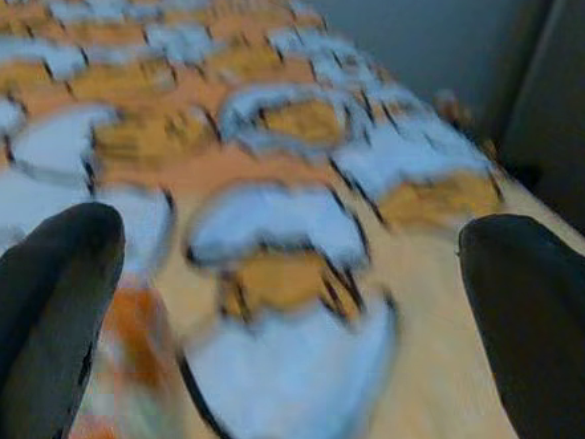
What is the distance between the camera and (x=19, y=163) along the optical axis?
460 mm

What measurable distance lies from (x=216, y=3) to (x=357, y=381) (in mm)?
876

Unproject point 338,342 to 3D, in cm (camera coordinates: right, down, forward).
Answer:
(2.7, 7.2, 33.0)

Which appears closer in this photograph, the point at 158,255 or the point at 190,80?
the point at 158,255

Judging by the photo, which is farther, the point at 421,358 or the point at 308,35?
the point at 308,35

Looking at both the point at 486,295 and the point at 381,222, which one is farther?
the point at 381,222

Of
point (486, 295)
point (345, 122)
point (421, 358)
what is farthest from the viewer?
point (345, 122)

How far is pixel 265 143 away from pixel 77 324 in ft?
1.508

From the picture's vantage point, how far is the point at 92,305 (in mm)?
89

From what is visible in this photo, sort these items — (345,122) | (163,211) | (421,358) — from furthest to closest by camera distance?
(345,122), (163,211), (421,358)

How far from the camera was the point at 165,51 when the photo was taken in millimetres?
757

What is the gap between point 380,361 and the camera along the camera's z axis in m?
0.323

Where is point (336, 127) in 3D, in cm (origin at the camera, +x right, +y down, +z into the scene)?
(4.6, -9.7, 57.4)

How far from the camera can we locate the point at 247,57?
75.5 centimetres

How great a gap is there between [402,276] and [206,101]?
332mm

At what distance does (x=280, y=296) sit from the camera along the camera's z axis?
1.169 ft

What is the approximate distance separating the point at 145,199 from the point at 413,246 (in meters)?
0.211

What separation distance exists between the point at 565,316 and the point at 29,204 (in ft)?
1.364

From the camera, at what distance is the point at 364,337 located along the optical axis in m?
0.336

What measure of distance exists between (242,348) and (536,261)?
0.252m

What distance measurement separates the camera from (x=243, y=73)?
0.700m

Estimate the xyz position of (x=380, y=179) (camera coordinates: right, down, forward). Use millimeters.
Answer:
(78, -36, 493)

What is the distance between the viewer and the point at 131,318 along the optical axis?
0.281m
